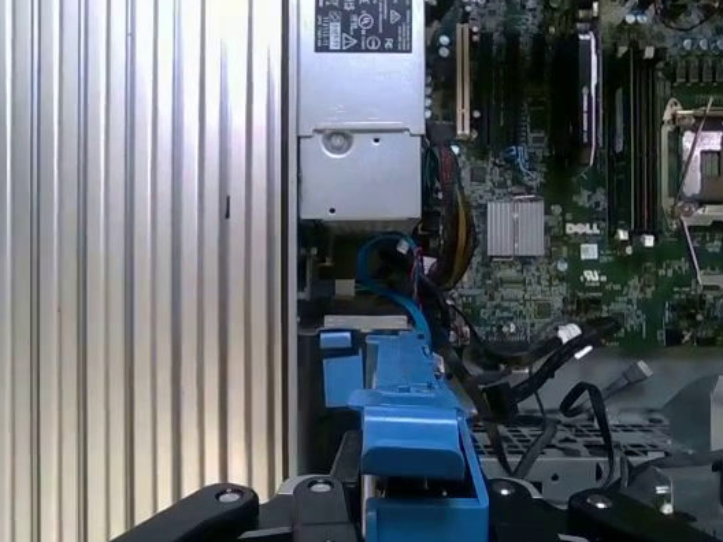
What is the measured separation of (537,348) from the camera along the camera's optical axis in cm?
41.1

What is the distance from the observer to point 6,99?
1.464 ft

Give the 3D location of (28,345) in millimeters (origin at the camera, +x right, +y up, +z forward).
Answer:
(-276, -62, 441)

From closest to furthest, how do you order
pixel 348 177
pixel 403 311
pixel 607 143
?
pixel 348 177 < pixel 403 311 < pixel 607 143

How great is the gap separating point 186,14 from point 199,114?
0.274 feet

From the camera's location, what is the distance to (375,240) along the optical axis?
1.140 feet

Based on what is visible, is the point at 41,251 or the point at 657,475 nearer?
the point at 657,475

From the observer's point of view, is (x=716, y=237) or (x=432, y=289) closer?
(x=432, y=289)

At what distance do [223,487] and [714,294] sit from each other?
1.426 feet

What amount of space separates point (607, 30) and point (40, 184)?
46.8 centimetres

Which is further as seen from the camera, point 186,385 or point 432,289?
point 186,385

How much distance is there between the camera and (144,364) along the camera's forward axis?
443mm

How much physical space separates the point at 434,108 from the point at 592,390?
23.6cm

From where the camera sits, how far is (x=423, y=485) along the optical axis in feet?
0.367

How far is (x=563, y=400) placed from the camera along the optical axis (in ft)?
1.411

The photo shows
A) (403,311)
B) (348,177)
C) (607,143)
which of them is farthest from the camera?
(607,143)

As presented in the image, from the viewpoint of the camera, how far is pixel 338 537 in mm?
92

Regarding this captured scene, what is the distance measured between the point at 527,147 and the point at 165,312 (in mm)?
320

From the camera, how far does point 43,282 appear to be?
0.442m

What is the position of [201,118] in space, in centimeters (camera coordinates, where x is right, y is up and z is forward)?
(-13.3, 12.7, 45.1)

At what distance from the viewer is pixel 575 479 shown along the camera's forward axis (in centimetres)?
33.9

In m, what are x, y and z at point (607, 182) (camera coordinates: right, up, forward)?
(0.190, 0.068, 0.420)

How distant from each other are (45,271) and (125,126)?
0.137 meters
